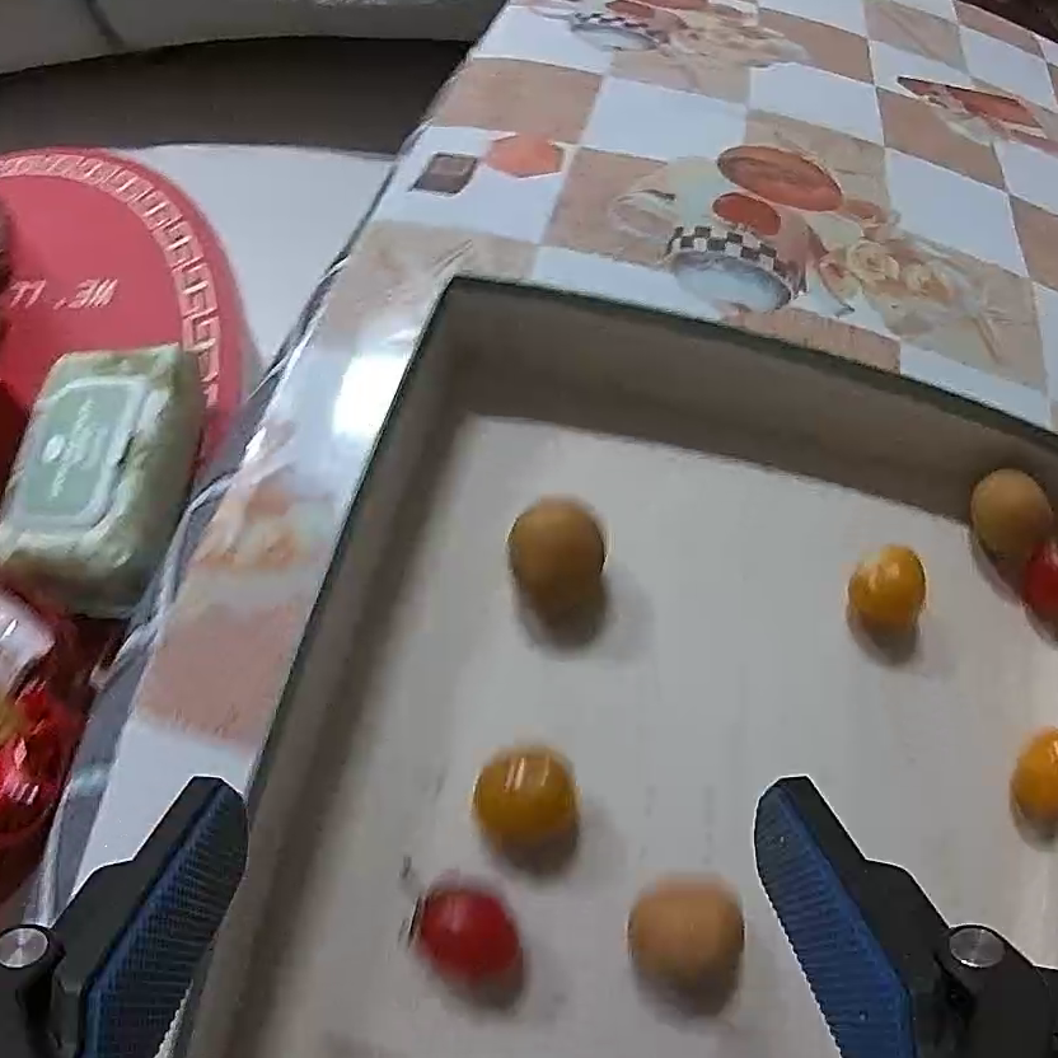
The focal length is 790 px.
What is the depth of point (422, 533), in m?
0.21
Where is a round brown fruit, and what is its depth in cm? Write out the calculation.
Pixel: (553, 542)
Opposite edges: (546, 498), (569, 614)
Size in pixels = sqrt((569 - 546)^2 + (614 - 498)^2) = 118 px
True size ≈ 3.1 cm
Depth = focal length * true size / size in pixels = 790 * 3.1 / 118 = 20.8 cm
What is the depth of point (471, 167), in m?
0.28
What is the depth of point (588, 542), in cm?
19.1
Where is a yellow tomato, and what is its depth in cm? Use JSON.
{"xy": [885, 594], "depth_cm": 18.8}
